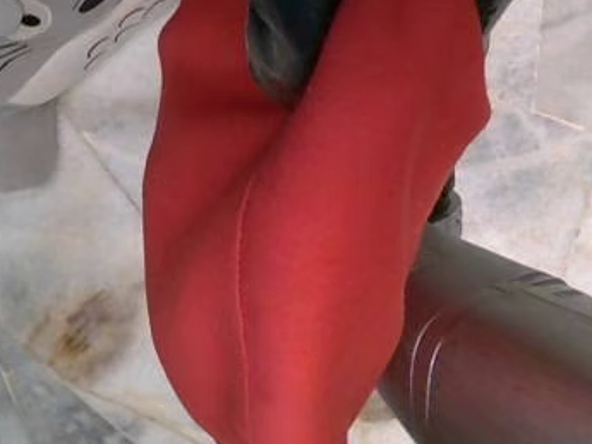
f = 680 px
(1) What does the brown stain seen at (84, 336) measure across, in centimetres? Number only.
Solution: 9.4
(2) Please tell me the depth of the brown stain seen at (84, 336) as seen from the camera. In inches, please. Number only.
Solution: 36.0
